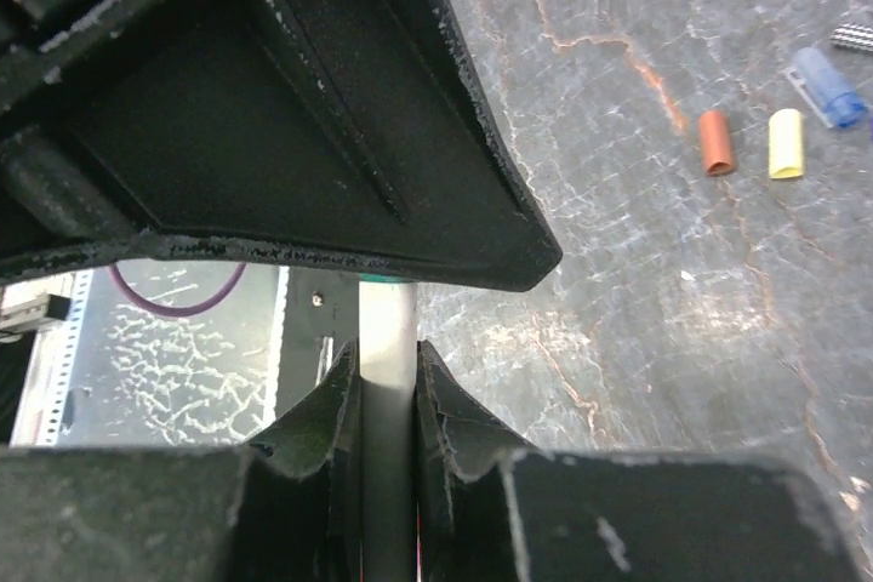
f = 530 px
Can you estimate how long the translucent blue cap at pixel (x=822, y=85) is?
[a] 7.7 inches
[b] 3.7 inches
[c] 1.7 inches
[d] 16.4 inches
c
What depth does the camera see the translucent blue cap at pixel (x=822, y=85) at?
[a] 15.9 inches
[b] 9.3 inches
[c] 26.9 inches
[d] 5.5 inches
b
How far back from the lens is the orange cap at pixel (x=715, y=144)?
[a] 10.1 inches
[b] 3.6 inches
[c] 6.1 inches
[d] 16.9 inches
a
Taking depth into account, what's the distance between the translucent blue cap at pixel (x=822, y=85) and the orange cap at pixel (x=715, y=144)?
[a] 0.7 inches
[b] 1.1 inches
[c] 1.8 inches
c
